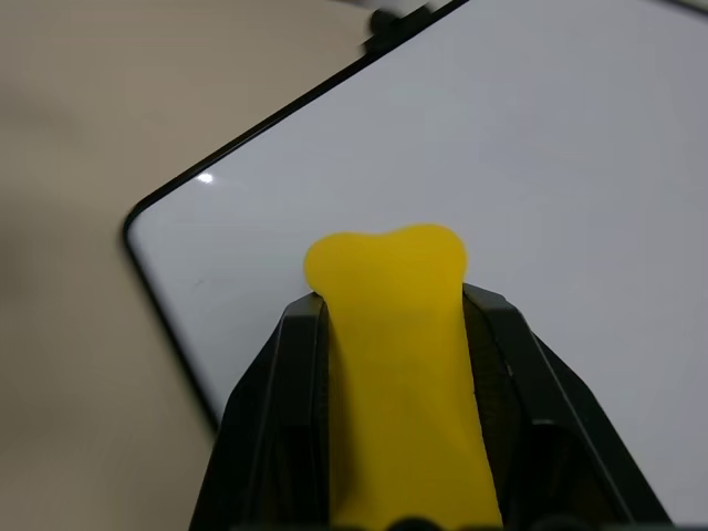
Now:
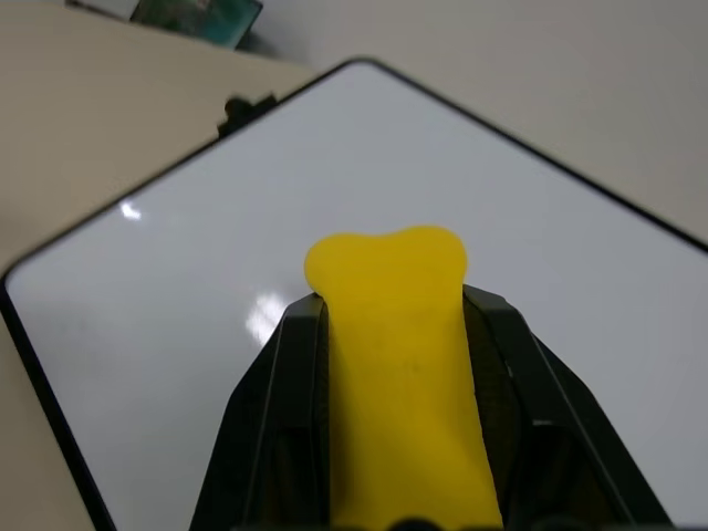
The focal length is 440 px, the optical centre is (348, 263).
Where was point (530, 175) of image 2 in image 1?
out of view
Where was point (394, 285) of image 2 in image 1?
moved
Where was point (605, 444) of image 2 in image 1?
on the gripper
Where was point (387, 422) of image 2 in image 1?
moved
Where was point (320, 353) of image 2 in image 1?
on the gripper
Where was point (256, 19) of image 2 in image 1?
out of view
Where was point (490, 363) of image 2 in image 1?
on the gripper
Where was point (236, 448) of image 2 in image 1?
on the gripper
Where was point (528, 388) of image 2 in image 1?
on the gripper
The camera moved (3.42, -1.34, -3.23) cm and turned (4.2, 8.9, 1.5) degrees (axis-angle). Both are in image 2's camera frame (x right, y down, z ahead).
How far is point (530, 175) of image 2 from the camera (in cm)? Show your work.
Same point in image 1: out of view, so can't triangulate
Depth ≈ 17.4 cm
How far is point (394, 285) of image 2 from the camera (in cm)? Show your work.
Same point in image 1: it moved, so can't triangulate
Depth ≈ 9.8 cm
